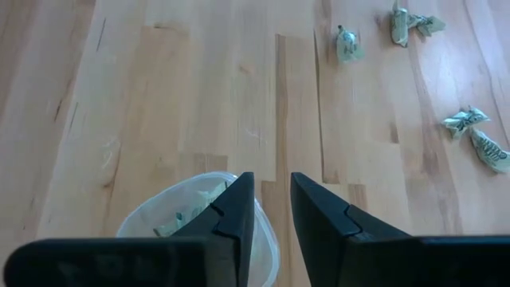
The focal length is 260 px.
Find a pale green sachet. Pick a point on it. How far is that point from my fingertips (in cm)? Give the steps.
Where the fingertips would meet: at (278, 186), depth ≈ 10.9 cm
Pale green sachet: at (492, 155), depth ≈ 27.2 cm
Ahead = object depth - fingertip depth = 27.2 - 10.9 = 16.3 cm
Right of the fingertips ≈ 24.3 cm
Down from the fingertips ≈ -0.4 cm
Straight-line distance = √(ahead² + right² + down²) = √(16.3² + 24.3² + (-0.4)²) = 29.3 cm
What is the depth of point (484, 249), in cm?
3.5
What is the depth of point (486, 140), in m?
0.272
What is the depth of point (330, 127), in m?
0.254
